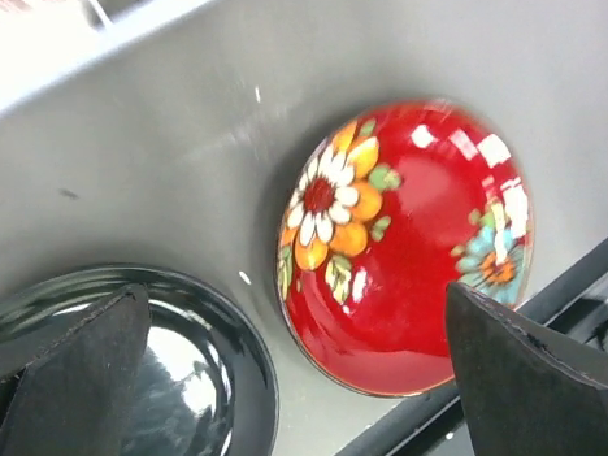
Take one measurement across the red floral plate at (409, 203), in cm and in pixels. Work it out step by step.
True size ≈ 15.6 cm
Edges: (307, 354), (494, 134)
Size in the image = sqrt((494 - 307)^2 + (354 - 134)^2) = 289 px
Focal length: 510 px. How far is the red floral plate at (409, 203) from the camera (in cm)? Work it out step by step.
Distance = focal length * true size / size in the image = 510 * 15.6 / 289 = 27.5 cm
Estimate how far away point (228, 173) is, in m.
0.24
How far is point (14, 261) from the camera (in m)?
0.21
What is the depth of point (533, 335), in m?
0.10
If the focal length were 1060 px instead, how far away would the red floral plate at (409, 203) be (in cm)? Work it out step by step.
Distance = focal length * true size / size in the image = 1060 * 15.6 / 289 = 57.2 cm
